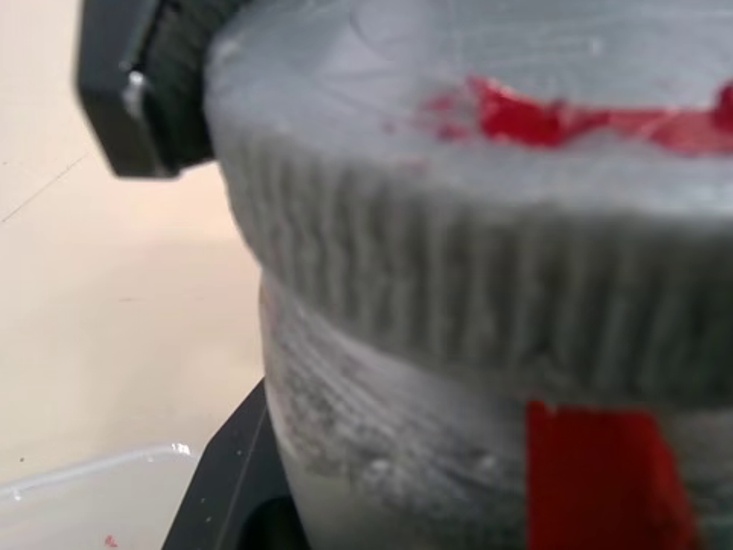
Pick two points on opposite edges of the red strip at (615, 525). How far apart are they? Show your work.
Real size ≈ 1.6 cm
Endpoints: (528, 522), (695, 529)
Apparent size = √((695 − 528)² + (529 − 522)²) = 167 px
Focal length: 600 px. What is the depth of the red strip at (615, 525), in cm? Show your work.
Depth = focal length × real size ÷ apparent size = 600 × 1.6 ÷ 167 = 5.7 cm
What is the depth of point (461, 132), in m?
0.050
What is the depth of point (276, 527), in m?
0.062
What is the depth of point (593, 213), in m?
0.045
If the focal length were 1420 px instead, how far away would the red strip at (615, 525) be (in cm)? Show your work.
Depth = focal length × real size ÷ apparent size = 1420 × 1.6 ÷ 167 = 13.6 cm
